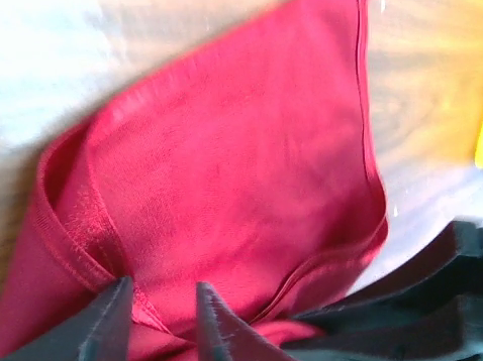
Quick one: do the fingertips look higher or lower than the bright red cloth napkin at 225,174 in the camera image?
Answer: The fingertips are lower in the camera image.
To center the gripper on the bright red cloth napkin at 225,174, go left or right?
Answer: Looks like right.
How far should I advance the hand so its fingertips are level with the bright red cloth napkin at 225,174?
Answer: About 5.8 centimeters.
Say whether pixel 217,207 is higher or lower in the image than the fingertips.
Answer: In the image, pixel 217,207 appears higher than the fingertips.
